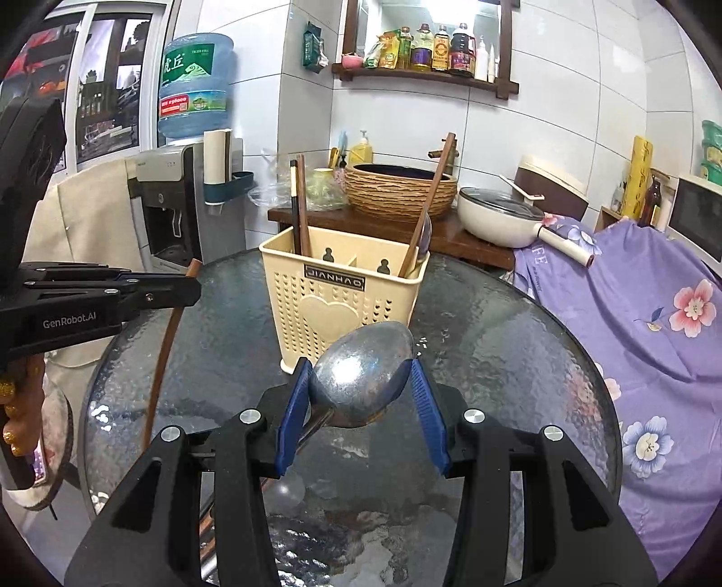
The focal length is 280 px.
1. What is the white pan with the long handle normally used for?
Cooking food
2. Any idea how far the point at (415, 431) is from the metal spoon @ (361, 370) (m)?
~0.189 meters
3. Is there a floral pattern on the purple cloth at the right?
Yes, it has flowers on it.
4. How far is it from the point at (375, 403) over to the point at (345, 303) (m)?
~0.125 meters
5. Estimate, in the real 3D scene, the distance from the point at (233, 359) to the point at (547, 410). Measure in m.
~0.404 meters
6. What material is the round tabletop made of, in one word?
Glass
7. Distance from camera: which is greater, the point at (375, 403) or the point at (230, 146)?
the point at (230, 146)
